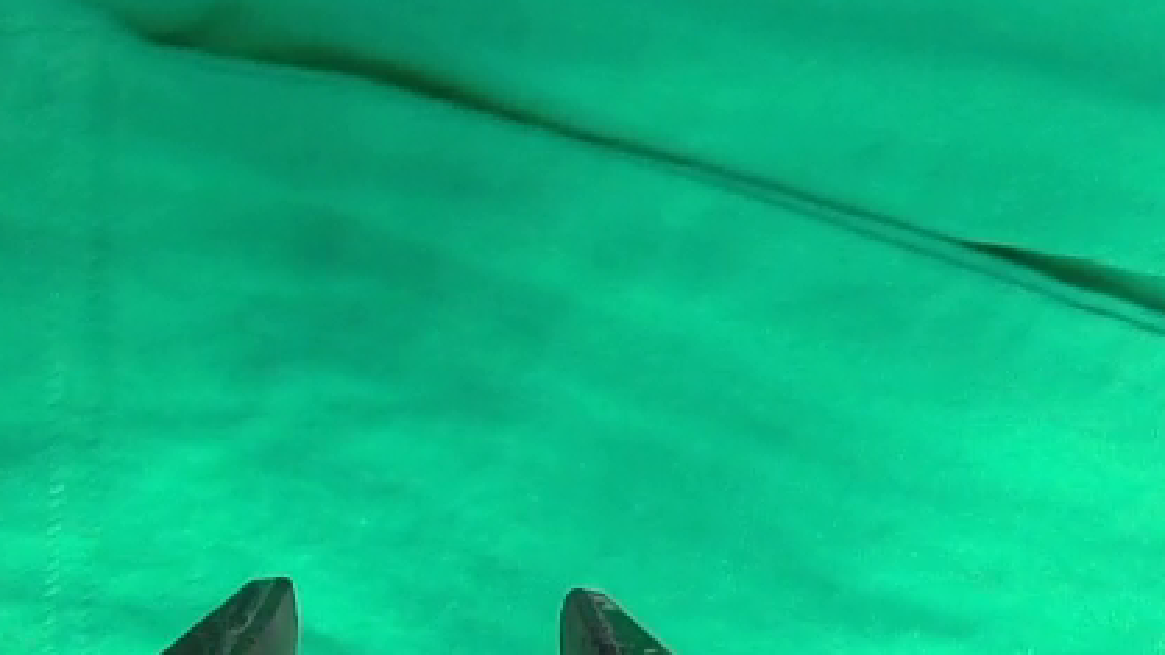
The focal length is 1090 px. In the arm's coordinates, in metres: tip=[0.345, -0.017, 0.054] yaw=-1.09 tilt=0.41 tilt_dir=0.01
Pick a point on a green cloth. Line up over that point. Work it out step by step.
Green cloth: pixel (762, 216)
Going straight down, the gripper lands at: (386, 471)
Offset right in the picture ≈ 0.058 m
Offset up in the picture ≈ 0.043 m
Picture right, in the arm's axes = (cos(yaw), sin(yaw)) = (cos(-1.09), sin(-1.09)) = (0.462, -0.887)
Picture up, in the arm's axes = (-sin(yaw), cos(yaw)) = (0.887, 0.462)
Move = offset right · picture right + offset up · picture up = 0.058 · (0.462, -0.887) + 0.043 · (0.887, 0.462) = (0.065, -0.032) m
New position = tip + move = (0.345, -0.017) + (0.065, -0.032) = (0.410, -0.049) m
Distance to move = √(0.065² + (-0.032)²) = 0.072 m
Lined up before moving (within 0.02 m)? 0.072 ≥ 0.02, so no
